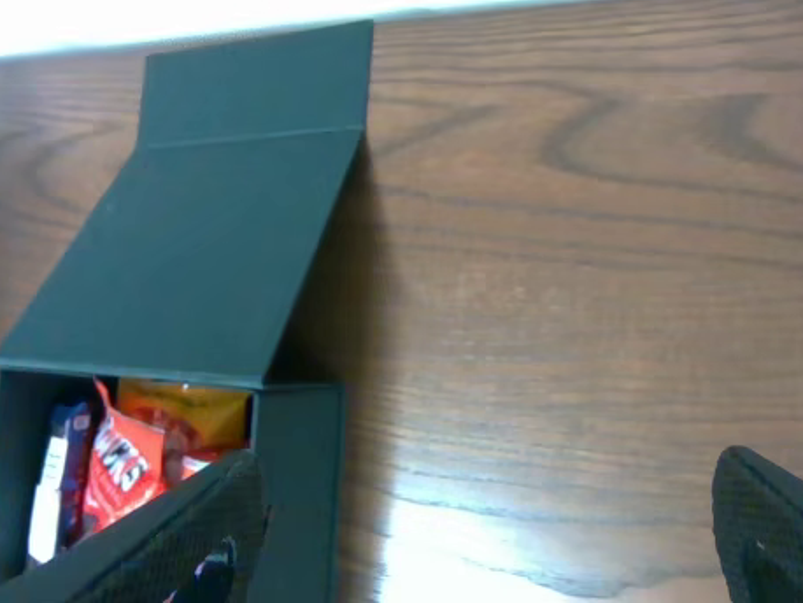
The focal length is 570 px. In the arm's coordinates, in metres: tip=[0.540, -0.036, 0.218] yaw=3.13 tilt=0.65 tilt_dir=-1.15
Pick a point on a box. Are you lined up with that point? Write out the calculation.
Box: at (163, 304)
Where the gripper would land, going straight down: (608, 412)
Error right in the picture ≈ -0.246 m
Error up in the picture ≈ 0.058 m
Picture right, in the arm's axes = (cos(yaw), sin(yaw)) = (cos(3.13), sin(3.13)) = (-1.000, 0.012)
Picture up, in the arm's axes = (-sin(yaw), cos(yaw)) = (-0.012, -1.000)
Move = error right × picture right + error up × picture up = -0.246 × (-1.000, 0.012) + 0.058 × (-0.012, -1.000) = (0.245, -0.061) m
Target = tip + move = (0.540, -0.036) + (0.245, -0.061) = (0.785, -0.097) m
Distance to move = √(0.245² + (-0.061)²) = 0.252 m
Lined up (within 0.02 m)? 0.252 ≥ 0.02, so no
